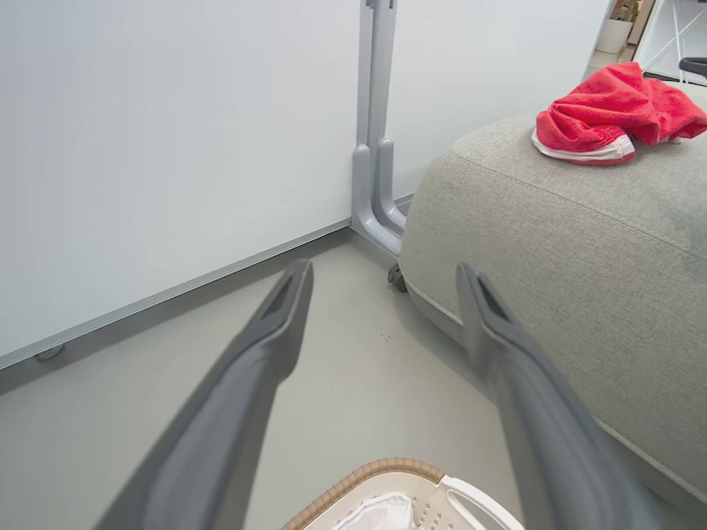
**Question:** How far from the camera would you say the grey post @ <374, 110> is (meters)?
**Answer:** Roughly 0.683 m.

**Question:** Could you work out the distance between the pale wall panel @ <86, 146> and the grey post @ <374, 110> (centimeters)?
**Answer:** Roughly 46.0 cm.

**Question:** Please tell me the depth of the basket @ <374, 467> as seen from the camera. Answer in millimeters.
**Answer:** Roughly 314 mm.

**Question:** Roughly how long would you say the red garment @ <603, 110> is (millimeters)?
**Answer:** Roughly 190 mm.

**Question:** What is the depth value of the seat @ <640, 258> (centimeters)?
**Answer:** Roughly 32.9 cm.

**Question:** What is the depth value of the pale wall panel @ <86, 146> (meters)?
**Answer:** Roughly 0.406 m.

